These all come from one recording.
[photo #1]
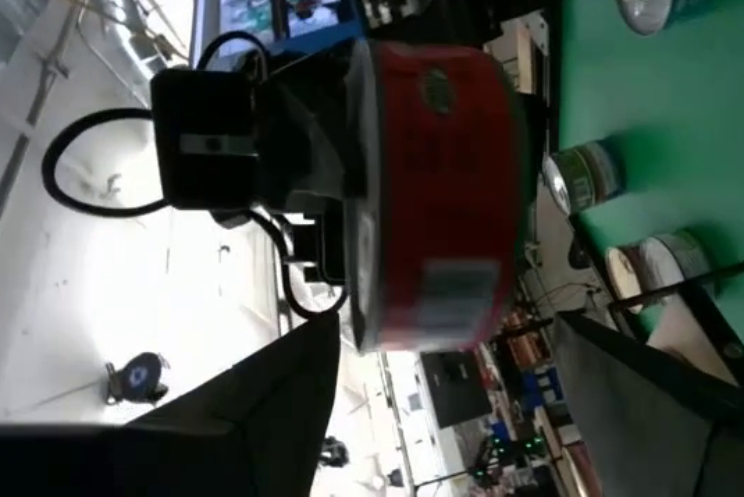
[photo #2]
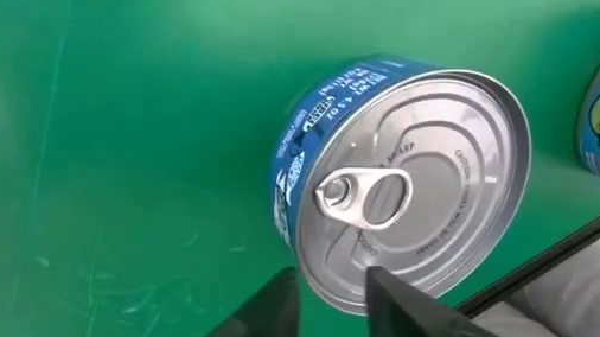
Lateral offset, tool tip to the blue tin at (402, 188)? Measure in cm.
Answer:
2.0cm right
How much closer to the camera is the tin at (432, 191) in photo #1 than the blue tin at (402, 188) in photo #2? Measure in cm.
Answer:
2.2cm
